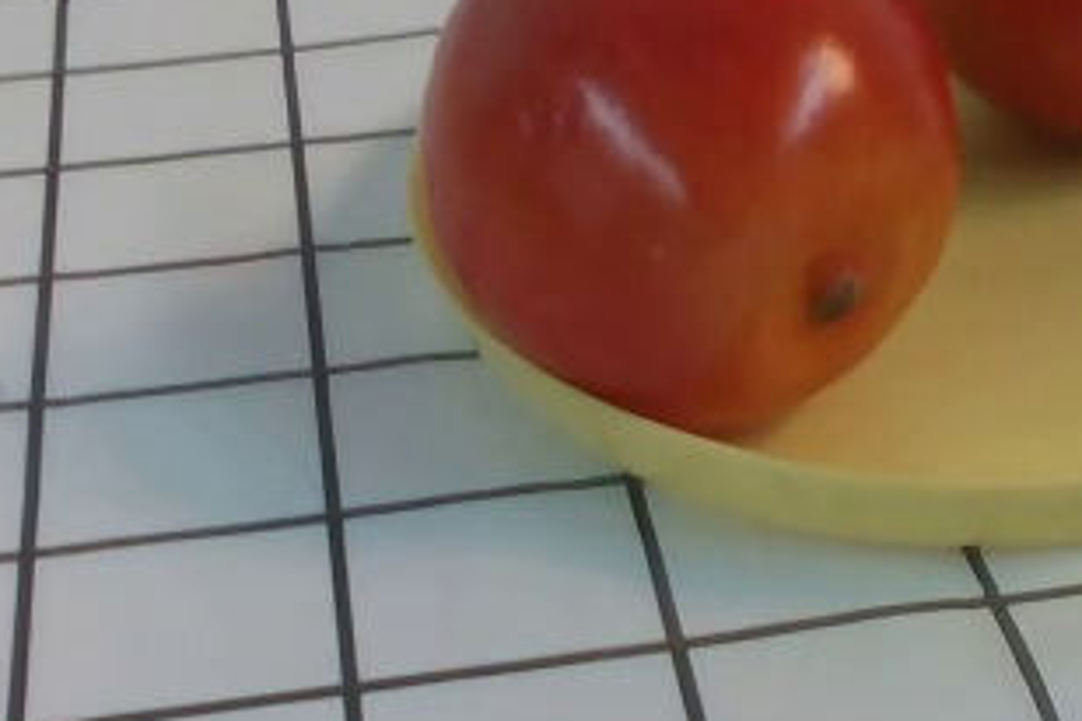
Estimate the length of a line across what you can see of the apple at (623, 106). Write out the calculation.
True size: about 7.6 cm
Endpoints: (449, 25), (937, 254)
Size in pixels = sqrt((937 - 449)^2 + (254 - 25)^2) = 539 px
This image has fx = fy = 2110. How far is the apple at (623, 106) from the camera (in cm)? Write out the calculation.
Distance = focal length * true size / size in pixels = 2110 * 7.6 / 539 = 29.8 cm
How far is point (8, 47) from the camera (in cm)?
43.6
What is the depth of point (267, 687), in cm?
29.6
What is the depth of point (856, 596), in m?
0.303
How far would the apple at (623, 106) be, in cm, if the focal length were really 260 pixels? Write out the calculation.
Distance = focal length * true size / size in pixels = 260 * 7.6 / 539 = 3.7 cm
